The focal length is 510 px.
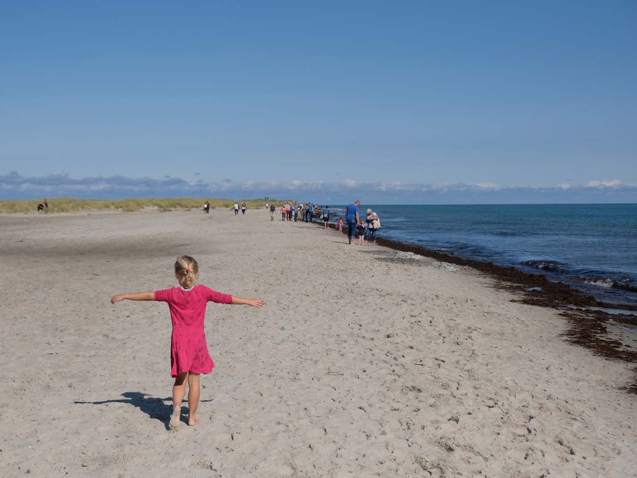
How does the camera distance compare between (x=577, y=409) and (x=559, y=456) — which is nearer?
(x=559, y=456)

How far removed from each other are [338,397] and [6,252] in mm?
20573

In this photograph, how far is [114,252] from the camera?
2189 centimetres

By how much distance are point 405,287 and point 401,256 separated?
7.96 meters

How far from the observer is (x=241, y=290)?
526 inches

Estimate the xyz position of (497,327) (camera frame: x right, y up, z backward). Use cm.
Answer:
(363, -180, -1039)

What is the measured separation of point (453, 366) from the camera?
758 cm

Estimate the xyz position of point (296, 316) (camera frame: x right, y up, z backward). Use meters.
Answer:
(-0.46, -1.60, -10.52)

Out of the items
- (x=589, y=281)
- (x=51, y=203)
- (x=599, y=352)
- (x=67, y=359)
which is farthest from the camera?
(x=51, y=203)

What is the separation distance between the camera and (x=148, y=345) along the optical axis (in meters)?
8.48

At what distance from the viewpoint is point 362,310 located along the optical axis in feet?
36.6

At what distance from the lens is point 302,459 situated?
4.74 metres

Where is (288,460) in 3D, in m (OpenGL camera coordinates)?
(-0.28, -2.05, -4.72)

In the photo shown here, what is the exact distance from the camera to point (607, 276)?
20.8m

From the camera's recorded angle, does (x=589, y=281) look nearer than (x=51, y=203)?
Yes

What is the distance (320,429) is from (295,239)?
23.5 metres

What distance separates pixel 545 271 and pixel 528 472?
1975 cm

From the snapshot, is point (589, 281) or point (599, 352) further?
point (589, 281)

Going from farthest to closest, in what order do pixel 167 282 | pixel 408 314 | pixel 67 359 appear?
1. pixel 167 282
2. pixel 408 314
3. pixel 67 359

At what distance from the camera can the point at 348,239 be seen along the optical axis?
31.0m

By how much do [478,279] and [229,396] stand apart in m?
13.4

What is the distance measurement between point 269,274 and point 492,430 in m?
11.0

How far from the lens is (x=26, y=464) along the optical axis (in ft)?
15.0
